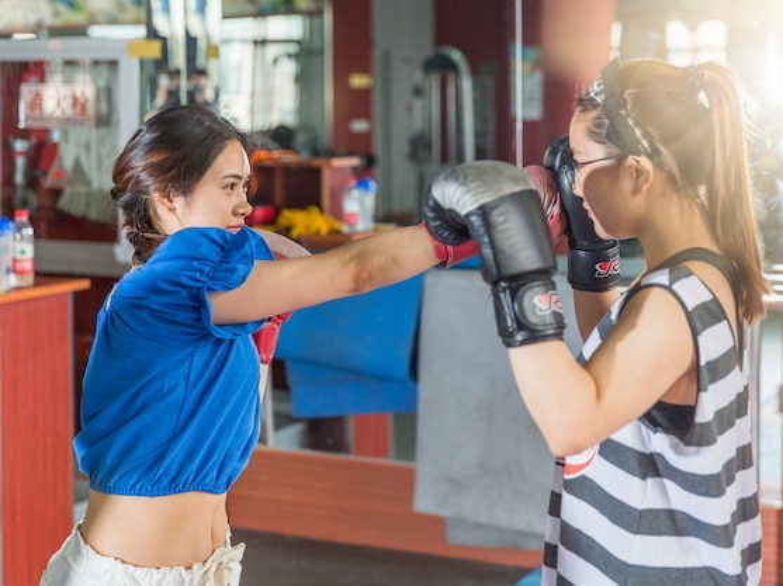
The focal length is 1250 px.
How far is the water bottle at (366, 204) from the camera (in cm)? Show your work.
Opposite edges: (366, 177), (366, 231)
Physical span ≈ 26.6 cm
Span in pixels = 231 - 177 = 54 px
Depth = focal length · physical span / span in pixels = 1250 · 26.6 / 54 = 615.7 cm
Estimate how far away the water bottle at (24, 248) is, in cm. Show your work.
Opposite edges: (23, 208), (23, 287)
Physical span ≈ 24.5 cm
Span in pixels = 287 - 208 = 79 px
Depth = focal length · physical span / span in pixels = 1250 · 24.5 / 79 = 387.7 cm
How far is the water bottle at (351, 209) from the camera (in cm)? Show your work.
Opposite edges: (352, 179), (351, 233)
Physical span ≈ 25.9 cm
Span in pixels = √((352 - 351)² + (233 - 179)²) = 54 px
Depth = focal length · physical span / span in pixels = 1250 · 25.9 / 54 = 599.5 cm
